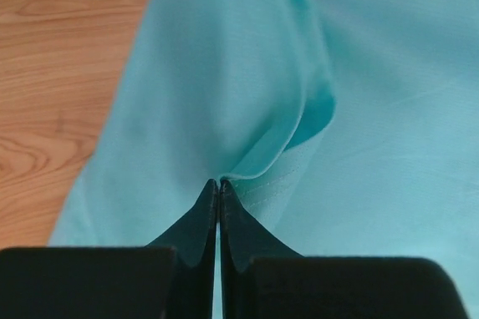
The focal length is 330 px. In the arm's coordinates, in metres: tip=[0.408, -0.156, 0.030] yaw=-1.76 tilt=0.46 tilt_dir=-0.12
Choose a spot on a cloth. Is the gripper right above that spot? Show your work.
Cloth: at (320, 86)
Where the gripper would land: (215, 172)
Error right in the picture ≈ 0.048 m
Error up in the picture ≈ 0.044 m
Picture right, in the arm's axes = (cos(yaw), sin(yaw)) = (cos(-1.76), sin(-1.76)) = (-0.188, -0.982)
Picture up, in the arm's axes = (-sin(yaw), cos(yaw)) = (0.982, -0.188)
Move = error right * picture right + error up * picture up = 0.048 * (-0.188, -0.982) + 0.044 * (0.982, -0.188) = (0.034, -0.055) m
New position = tip + move = (0.408, -0.156) + (0.034, -0.055) = (0.442, -0.211) m
Distance to move = sqrt(0.034^2 + (-0.055)^2) = 0.065 m
Lined up (within 0.02 m)? 0.065 >= 0.02, so no
